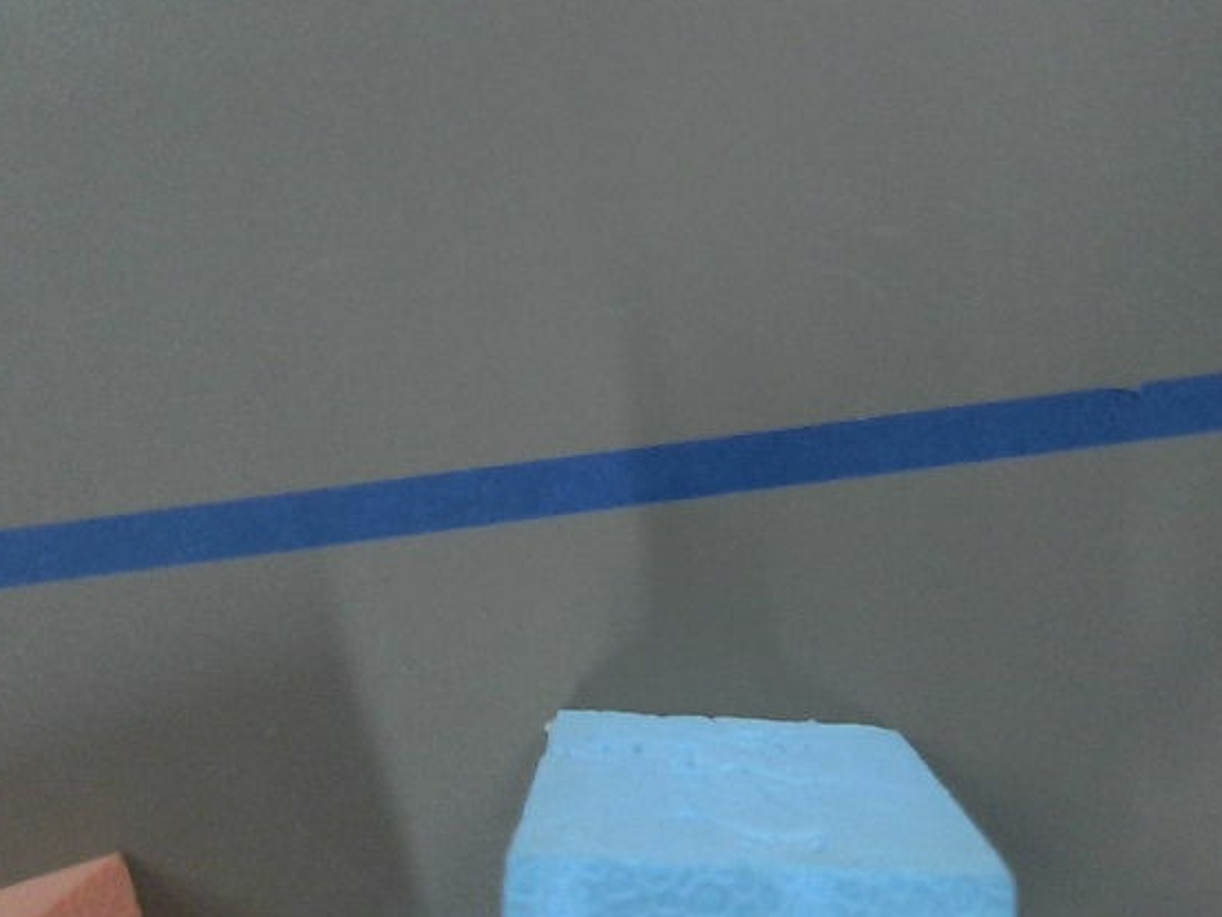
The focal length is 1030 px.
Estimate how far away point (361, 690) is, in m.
0.174
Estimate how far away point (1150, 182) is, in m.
0.174
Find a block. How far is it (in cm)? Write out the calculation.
Position in the image: (659, 816)
Edge pixels: (522, 816), (964, 816)
Apparent size = 964 - 522 = 442 px
Actual size: about 5.7 cm
Distance = focal length * actual size / apparent size = 1030 * 5.7 / 442 = 13.3 cm
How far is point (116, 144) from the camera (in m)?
0.172
